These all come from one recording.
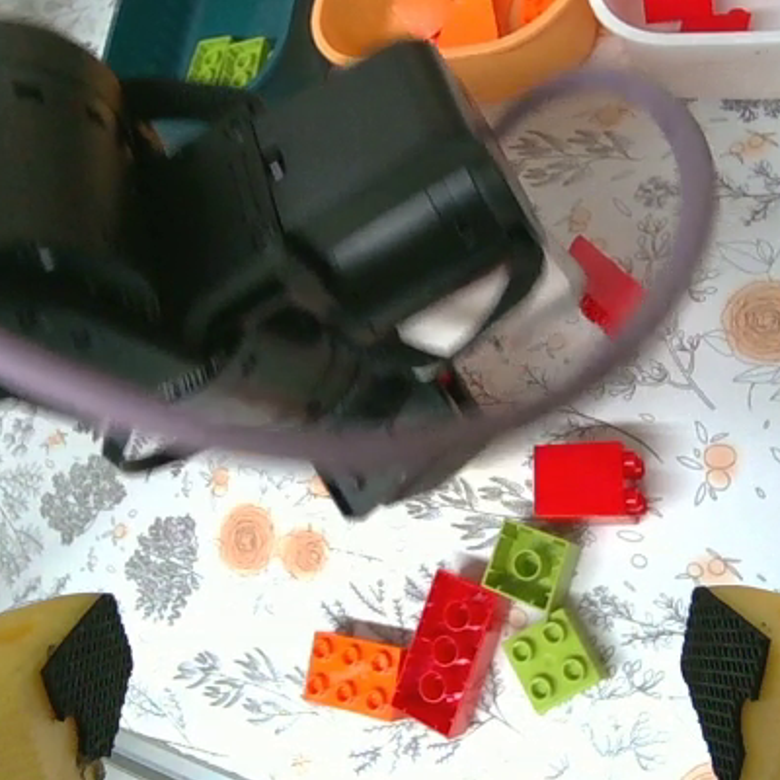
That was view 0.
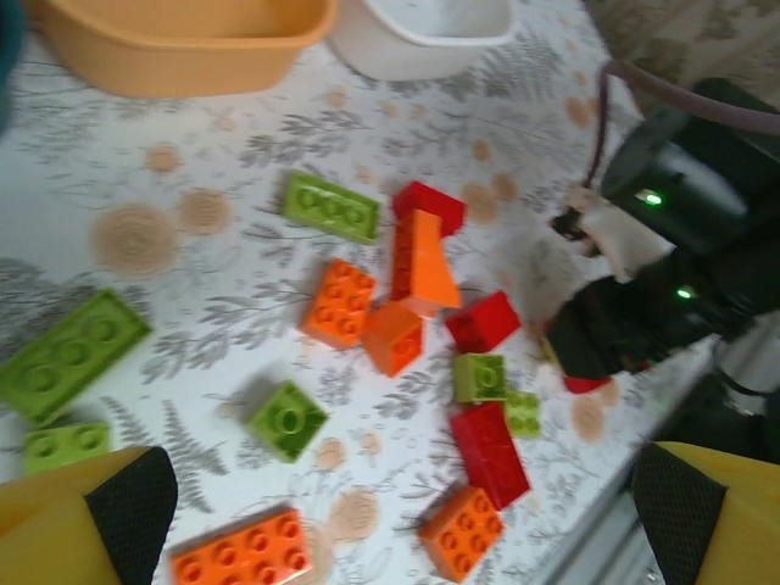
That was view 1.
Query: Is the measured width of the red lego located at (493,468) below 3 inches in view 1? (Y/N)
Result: Y.
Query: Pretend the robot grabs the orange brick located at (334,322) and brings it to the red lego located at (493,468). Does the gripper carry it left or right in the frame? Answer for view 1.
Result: Right.
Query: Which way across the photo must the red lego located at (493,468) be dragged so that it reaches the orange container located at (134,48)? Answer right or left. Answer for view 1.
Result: Left.
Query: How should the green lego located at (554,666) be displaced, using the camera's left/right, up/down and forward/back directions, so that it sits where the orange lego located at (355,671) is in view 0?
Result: 3.3 inches to the left, 0.7 inches down, 1.5 inches forward.
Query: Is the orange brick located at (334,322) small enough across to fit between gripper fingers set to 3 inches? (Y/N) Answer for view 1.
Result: Y.
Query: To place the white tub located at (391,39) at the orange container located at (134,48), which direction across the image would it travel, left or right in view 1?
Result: Left.
